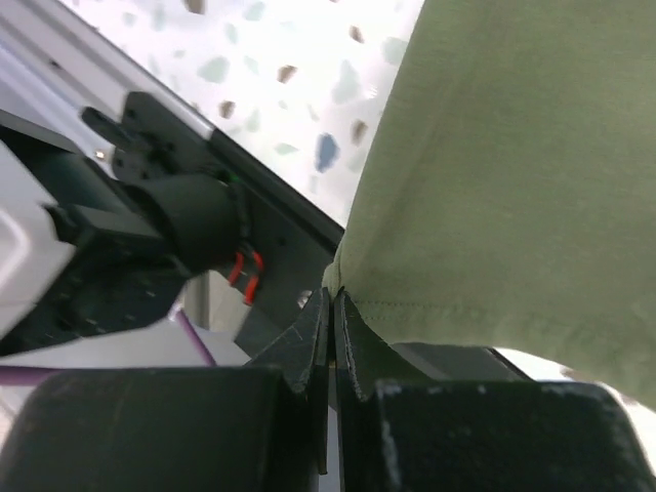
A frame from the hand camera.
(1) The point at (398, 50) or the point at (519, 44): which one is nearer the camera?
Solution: The point at (519, 44).
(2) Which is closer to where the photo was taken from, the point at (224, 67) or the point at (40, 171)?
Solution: The point at (40, 171).
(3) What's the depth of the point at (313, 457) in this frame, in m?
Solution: 0.062 m.
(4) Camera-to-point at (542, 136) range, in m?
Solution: 0.169 m.
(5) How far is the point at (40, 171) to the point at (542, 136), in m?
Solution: 0.196 m.
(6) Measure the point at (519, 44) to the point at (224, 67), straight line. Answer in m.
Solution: 0.163 m.
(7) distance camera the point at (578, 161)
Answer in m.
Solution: 0.167 m.
